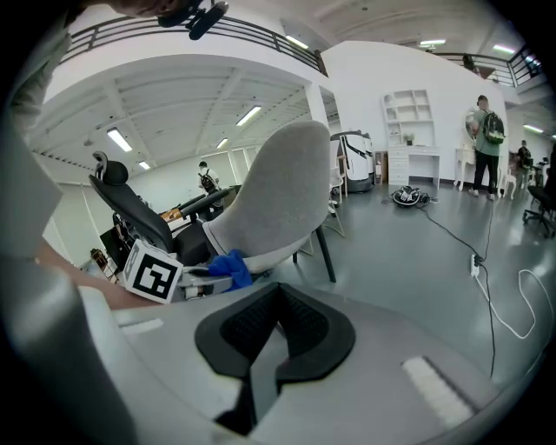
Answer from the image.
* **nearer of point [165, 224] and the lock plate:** not in this picture
